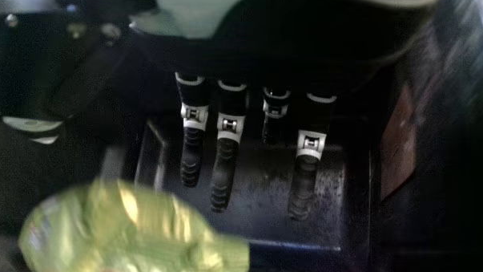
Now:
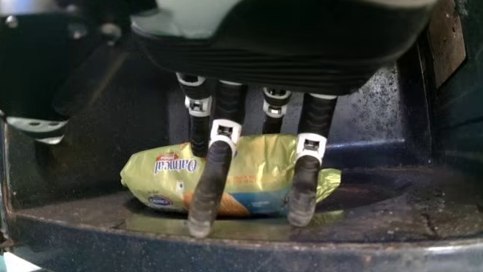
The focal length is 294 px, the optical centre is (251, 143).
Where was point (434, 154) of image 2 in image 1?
[369, 268]
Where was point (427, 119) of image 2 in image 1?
[367, 230]
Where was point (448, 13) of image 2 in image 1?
[404, 120]
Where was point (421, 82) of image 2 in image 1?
[368, 190]
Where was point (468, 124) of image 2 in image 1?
[405, 245]
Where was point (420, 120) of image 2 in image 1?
[361, 230]
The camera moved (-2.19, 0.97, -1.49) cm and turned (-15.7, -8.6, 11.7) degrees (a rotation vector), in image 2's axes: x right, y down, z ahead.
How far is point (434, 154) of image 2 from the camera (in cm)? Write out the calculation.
In image 1: (369, 268)
Lens distortion: too large to triangulate
Estimated depth: about 26.3 cm
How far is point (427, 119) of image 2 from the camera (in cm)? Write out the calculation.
In image 1: (367, 230)
Lens distortion: too large to triangulate
Estimated depth: about 27.8 cm
